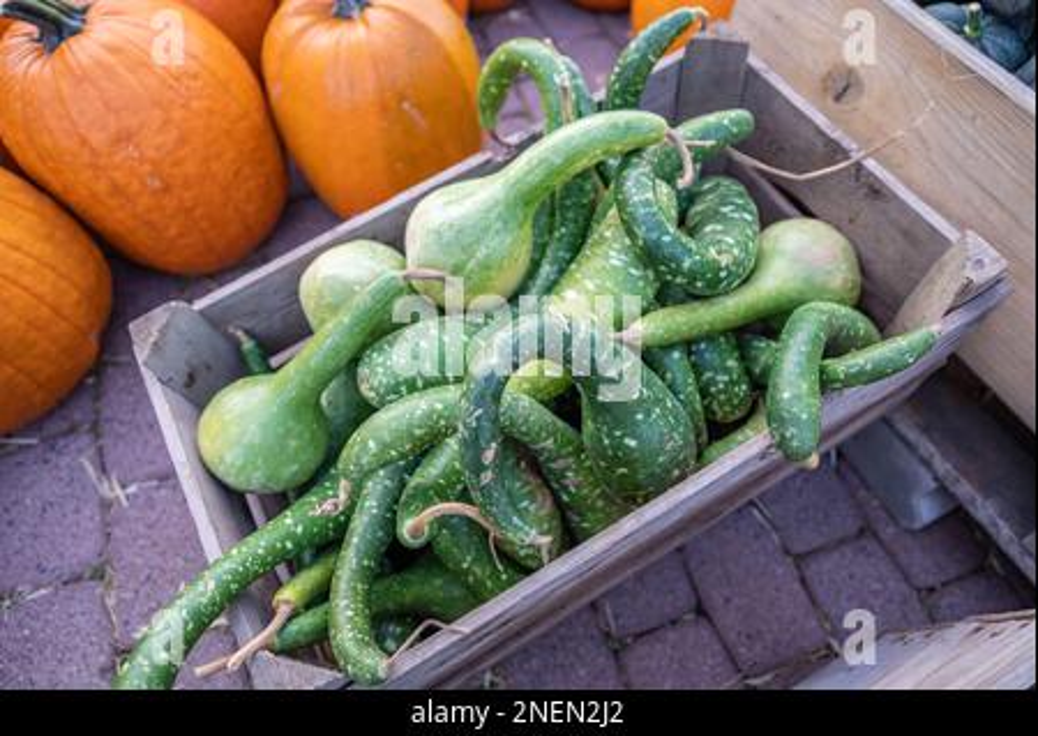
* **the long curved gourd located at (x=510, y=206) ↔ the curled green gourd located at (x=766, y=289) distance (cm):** 17.7
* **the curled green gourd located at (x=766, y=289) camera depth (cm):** 74.7
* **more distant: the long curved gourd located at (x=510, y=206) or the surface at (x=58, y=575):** surface at (x=58, y=575)
